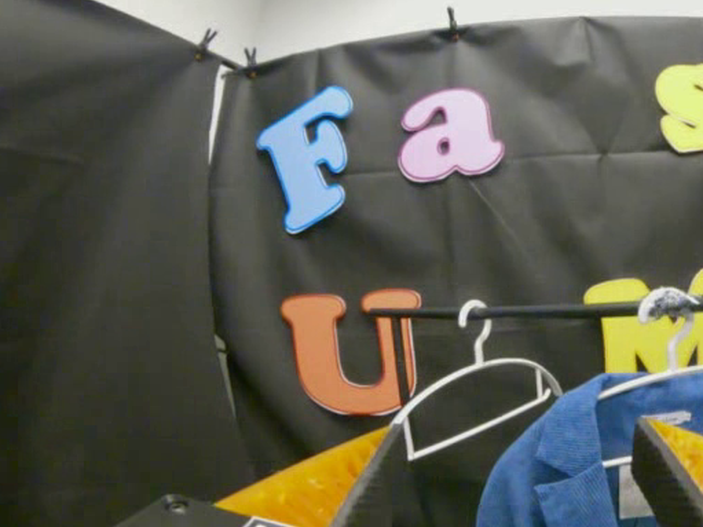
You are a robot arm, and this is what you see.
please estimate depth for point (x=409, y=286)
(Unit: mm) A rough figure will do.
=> 827
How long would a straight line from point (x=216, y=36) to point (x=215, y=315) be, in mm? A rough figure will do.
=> 813
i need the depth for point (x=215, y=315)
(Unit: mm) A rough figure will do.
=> 942
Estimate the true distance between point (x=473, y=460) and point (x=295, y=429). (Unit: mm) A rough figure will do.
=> 378
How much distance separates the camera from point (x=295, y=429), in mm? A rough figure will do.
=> 891
